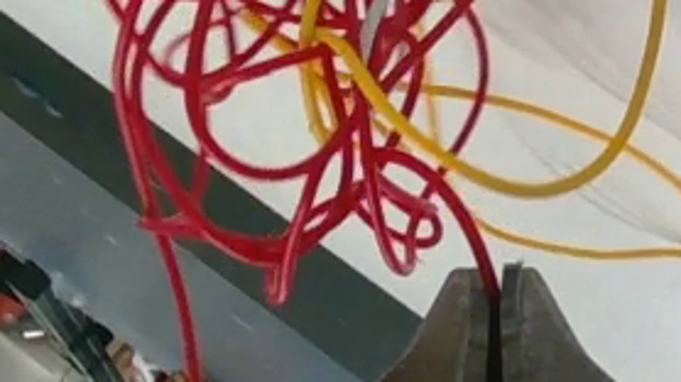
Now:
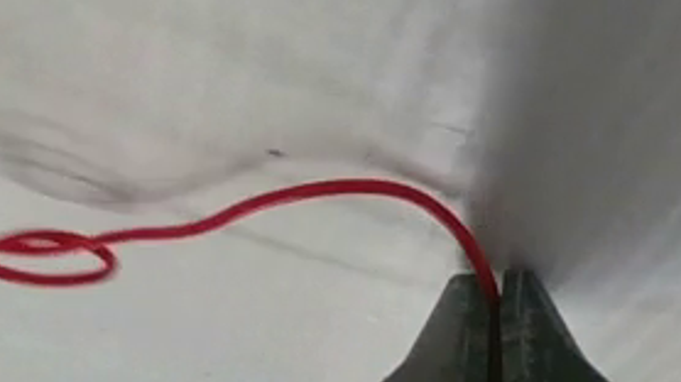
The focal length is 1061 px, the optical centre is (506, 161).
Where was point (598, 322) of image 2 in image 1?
out of view
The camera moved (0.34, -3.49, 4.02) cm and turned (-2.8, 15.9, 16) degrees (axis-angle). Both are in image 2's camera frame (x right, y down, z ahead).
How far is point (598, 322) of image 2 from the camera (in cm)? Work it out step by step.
Match in image 1: out of view, so can't triangulate
Depth by eye: about 15.7 cm
